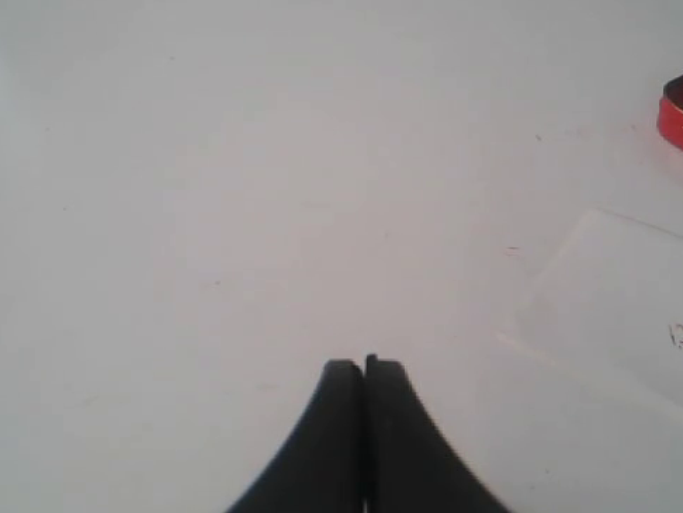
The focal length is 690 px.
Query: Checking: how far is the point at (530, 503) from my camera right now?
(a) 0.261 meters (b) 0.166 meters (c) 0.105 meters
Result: a
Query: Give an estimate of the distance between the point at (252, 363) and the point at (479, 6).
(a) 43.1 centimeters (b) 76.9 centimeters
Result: a
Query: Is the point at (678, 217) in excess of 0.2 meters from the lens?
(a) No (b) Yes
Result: b
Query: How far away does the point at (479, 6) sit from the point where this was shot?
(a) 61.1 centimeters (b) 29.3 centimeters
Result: a
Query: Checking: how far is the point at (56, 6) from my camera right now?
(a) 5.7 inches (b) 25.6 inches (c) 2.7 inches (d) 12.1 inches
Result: b
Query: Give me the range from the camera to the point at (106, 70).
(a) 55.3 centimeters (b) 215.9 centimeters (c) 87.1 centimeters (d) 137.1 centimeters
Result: a
